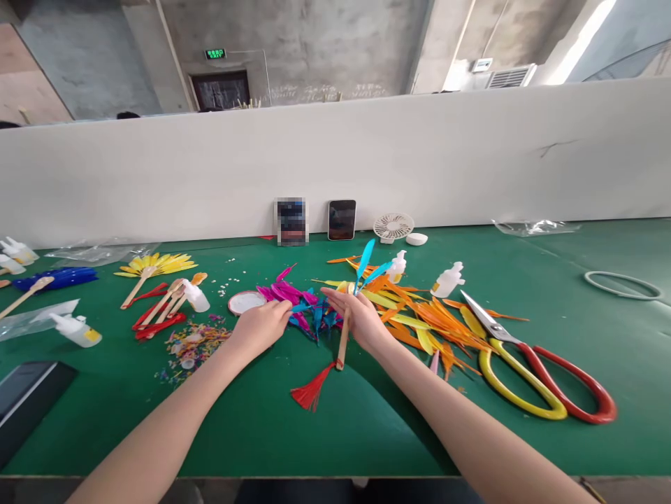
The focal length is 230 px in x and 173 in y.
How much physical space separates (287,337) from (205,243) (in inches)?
19.01

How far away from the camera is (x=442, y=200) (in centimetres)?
78.9

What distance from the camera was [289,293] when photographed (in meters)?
0.44

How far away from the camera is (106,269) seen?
1.581ft

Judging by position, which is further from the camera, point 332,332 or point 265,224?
point 265,224

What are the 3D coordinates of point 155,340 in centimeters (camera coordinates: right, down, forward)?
(-29.9, 19.9, 31.6)

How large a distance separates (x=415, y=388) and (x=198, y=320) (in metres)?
0.34

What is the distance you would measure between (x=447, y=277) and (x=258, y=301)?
34.9cm

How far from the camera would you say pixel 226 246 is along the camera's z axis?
62.3cm

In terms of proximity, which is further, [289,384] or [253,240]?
[253,240]

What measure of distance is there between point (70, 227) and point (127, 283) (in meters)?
0.42

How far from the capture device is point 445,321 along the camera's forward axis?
1.370 feet

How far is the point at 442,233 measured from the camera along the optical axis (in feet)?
2.48

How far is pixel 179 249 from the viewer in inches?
23.22

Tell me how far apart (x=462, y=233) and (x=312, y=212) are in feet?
1.45

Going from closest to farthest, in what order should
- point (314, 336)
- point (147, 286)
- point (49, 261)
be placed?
1. point (314, 336)
2. point (147, 286)
3. point (49, 261)

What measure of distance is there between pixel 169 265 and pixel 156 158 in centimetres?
40.4

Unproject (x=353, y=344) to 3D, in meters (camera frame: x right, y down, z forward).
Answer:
(0.025, 0.188, 0.360)

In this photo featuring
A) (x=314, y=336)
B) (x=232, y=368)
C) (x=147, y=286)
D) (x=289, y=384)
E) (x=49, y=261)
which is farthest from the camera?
(x=49, y=261)

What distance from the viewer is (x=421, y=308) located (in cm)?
43.5

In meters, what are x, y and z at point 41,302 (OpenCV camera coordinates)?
(-0.649, 0.151, 0.360)

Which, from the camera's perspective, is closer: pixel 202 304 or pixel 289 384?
pixel 289 384

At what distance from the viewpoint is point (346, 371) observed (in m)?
0.32
